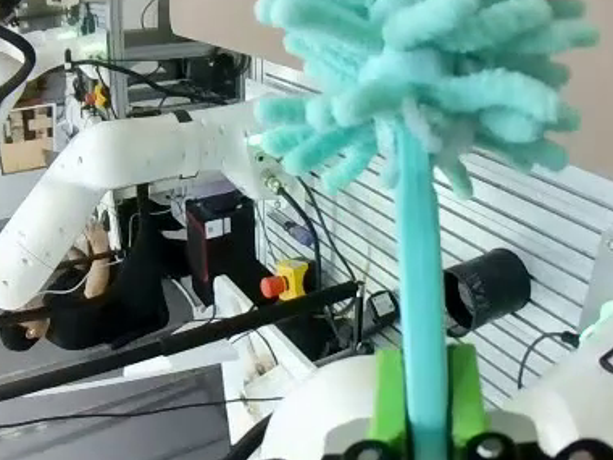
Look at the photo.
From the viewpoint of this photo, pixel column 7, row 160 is 292.6 centimetres away.
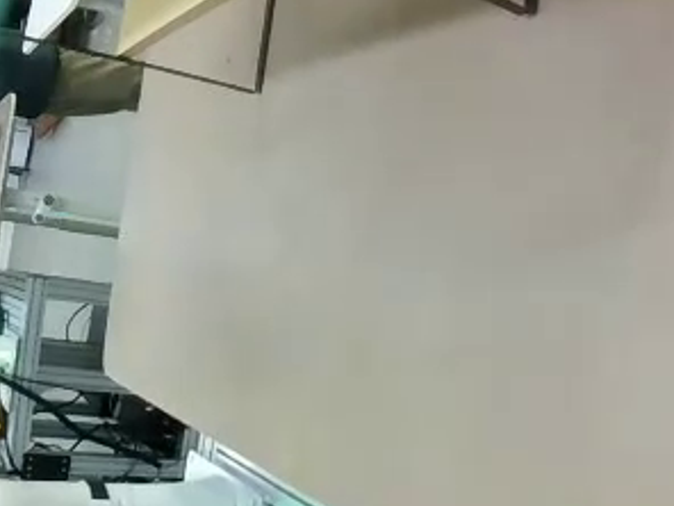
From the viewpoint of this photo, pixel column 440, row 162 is 59.9 centimetres away.
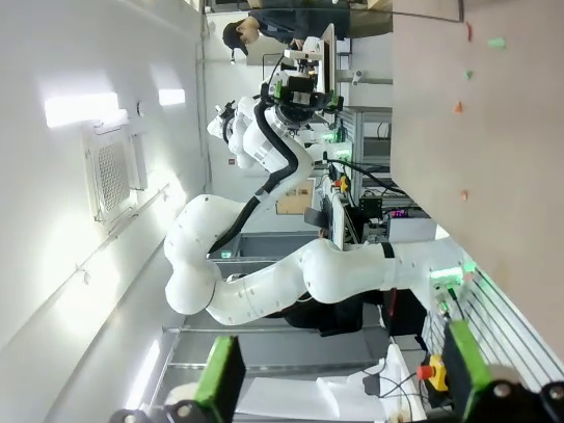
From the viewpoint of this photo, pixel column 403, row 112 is 86.0 centimetres away.
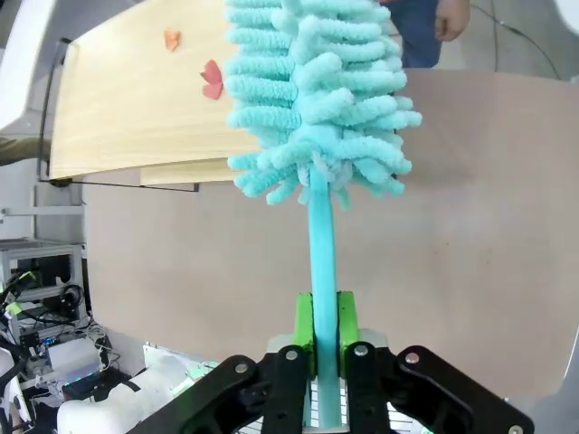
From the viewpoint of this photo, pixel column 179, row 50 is 27.0 centimetres away.
